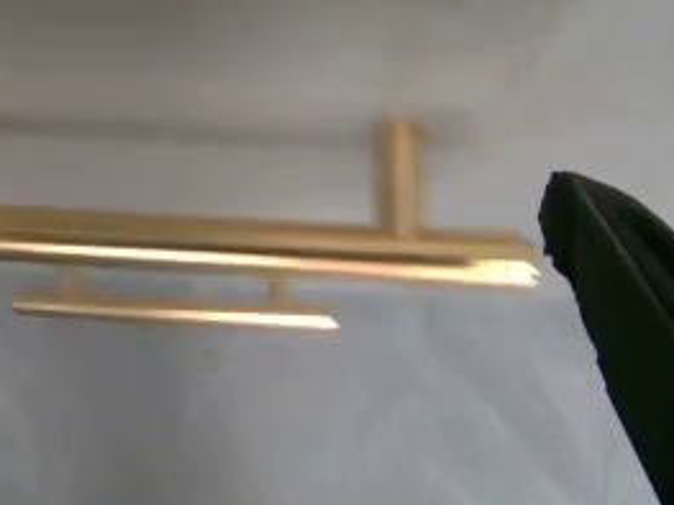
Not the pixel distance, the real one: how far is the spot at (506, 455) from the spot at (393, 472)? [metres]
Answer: 0.075
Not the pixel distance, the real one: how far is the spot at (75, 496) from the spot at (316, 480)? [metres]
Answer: 0.156
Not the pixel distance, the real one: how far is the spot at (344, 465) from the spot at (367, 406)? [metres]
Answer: 0.041
